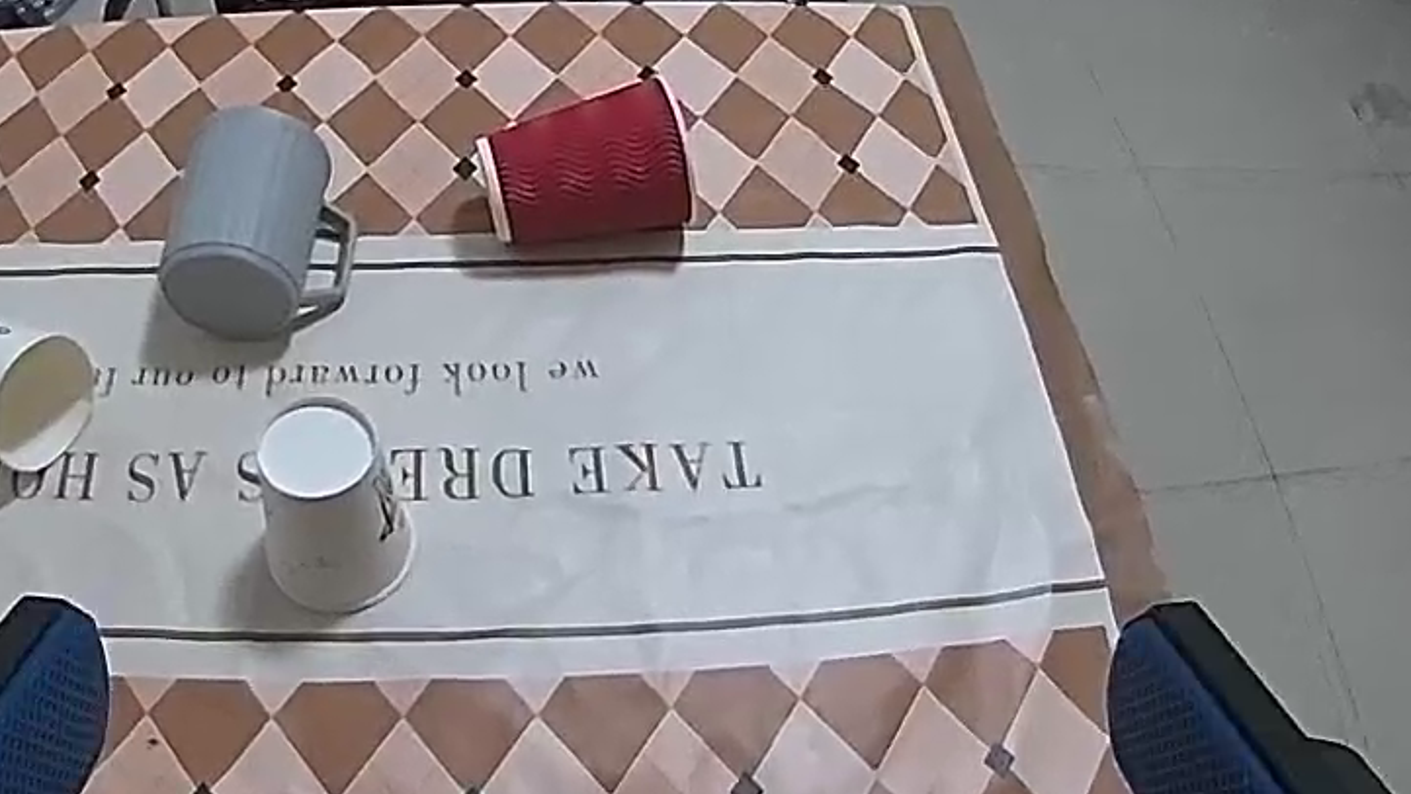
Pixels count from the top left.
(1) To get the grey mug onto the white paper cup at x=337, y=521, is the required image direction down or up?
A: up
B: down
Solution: B
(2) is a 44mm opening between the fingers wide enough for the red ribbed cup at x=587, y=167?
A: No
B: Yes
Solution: A
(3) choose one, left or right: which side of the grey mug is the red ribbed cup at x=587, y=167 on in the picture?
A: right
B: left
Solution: A
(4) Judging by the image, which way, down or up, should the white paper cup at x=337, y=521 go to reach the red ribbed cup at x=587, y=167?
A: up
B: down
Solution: A
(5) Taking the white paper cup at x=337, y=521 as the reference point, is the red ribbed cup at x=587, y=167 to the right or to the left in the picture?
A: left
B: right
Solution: B
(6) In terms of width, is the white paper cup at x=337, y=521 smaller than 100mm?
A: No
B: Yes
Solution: B
